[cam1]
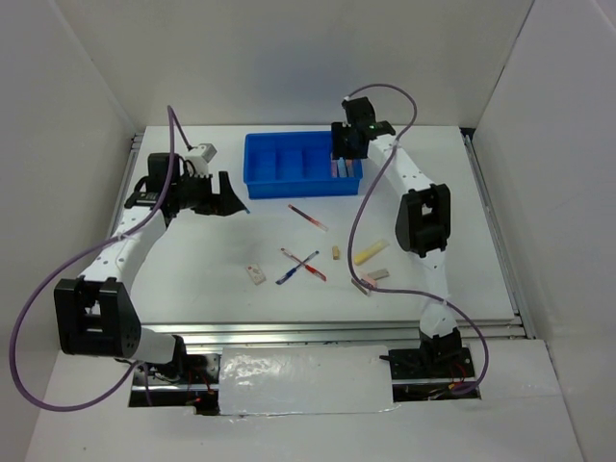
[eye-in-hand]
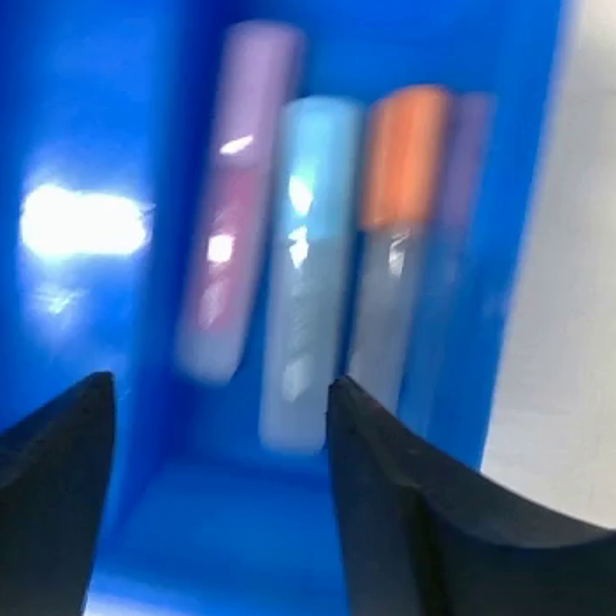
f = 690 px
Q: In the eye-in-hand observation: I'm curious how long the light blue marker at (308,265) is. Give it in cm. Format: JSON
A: {"answer_cm": 11.8}
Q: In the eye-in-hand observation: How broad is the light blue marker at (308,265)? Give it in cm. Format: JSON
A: {"answer_cm": 2.5}
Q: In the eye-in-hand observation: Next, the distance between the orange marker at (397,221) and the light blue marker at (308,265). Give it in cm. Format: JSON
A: {"answer_cm": 3.1}
